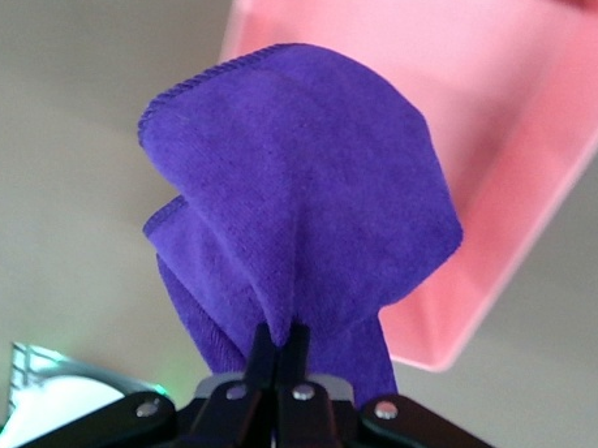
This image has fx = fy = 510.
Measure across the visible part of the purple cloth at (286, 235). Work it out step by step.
Actual size ≈ 11.5 cm
Edge pixels: (163, 279), (443, 181)
Size in the image = √((443 - 163)² + (279 - 181)²) = 297 px
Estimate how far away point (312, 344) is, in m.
0.16
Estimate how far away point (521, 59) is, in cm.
39.4
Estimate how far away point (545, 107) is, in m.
0.39
